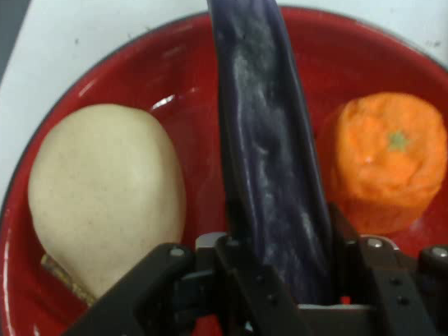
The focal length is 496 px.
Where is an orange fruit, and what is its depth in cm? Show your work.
Pixel: (383, 159)
Edges: (332, 154), (446, 173)
Span in the image = √((446 − 332)² + (173 − 154)²) = 116 px
Real span ≈ 4.7 cm
Depth = focal length × real span / span in the image = 496 × 4.7 / 116 = 20.1 cm
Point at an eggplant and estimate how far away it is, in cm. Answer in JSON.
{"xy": [270, 147], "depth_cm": 16.3}
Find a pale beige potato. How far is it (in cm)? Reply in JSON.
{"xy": [103, 188], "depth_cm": 20.4}
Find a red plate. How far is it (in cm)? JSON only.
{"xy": [100, 76], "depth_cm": 25.3}
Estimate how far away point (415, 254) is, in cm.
24.2
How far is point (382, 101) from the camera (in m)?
0.22
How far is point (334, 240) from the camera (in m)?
0.16
